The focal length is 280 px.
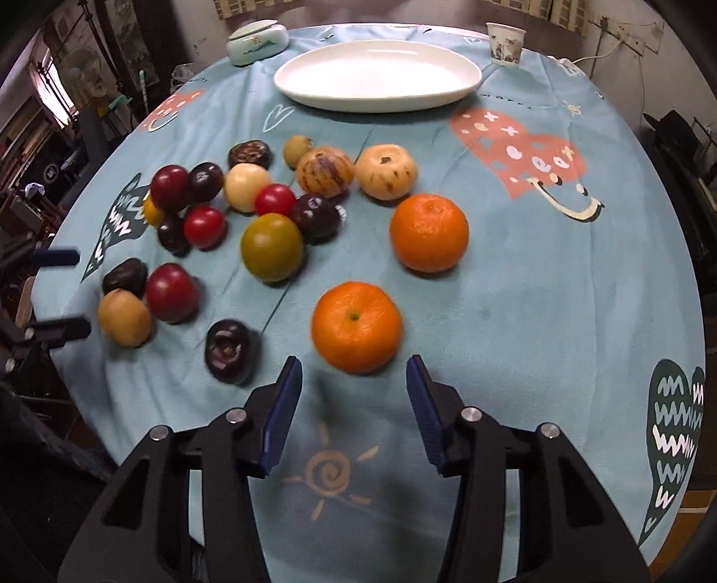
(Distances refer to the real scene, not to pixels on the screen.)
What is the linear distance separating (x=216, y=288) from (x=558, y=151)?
337mm

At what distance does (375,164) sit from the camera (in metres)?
0.170

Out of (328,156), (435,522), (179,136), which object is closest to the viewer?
(435,522)

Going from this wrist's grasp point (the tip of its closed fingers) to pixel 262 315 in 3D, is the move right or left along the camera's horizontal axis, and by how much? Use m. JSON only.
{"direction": "left", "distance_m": 0.057}

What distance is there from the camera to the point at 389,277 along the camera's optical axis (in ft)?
0.536

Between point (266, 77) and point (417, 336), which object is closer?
point (417, 336)

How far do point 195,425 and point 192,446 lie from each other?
0.083 m

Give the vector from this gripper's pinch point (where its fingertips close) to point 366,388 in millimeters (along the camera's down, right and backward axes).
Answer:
(13, 5, -8)

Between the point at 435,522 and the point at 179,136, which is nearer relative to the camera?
the point at 435,522

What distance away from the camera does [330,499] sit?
0.108 m

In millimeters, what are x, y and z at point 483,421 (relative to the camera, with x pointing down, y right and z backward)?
(38, 38, -68)

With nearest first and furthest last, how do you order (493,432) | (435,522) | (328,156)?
(493,432), (435,522), (328,156)

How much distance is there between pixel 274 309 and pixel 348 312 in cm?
6.0

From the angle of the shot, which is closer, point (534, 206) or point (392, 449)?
point (392, 449)

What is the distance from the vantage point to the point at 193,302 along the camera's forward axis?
15.7 centimetres

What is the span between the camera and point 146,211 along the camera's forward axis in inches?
7.28

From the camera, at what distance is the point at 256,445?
70 millimetres

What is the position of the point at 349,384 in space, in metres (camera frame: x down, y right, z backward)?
(0.047, -0.003, -0.139)

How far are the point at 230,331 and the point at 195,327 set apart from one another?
49 millimetres

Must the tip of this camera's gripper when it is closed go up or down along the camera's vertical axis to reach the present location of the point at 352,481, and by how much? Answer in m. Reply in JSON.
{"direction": "down", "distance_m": 0.056}

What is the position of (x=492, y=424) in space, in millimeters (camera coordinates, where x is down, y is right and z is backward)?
(38, 40, -67)

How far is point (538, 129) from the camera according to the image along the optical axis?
21.1 cm

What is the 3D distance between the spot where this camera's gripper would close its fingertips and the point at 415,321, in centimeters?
4.4

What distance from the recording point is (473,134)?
211mm

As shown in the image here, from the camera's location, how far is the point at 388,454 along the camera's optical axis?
0.393 ft

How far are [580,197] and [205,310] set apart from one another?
314mm

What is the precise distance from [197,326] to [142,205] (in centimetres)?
18.5
